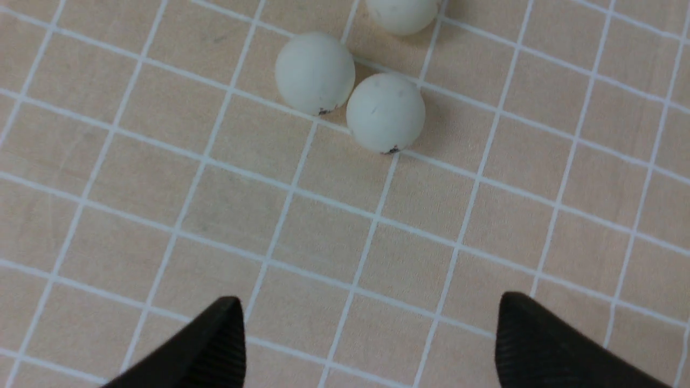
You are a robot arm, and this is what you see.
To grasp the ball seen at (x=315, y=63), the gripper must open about 39 mm.
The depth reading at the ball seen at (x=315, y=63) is 229 mm.
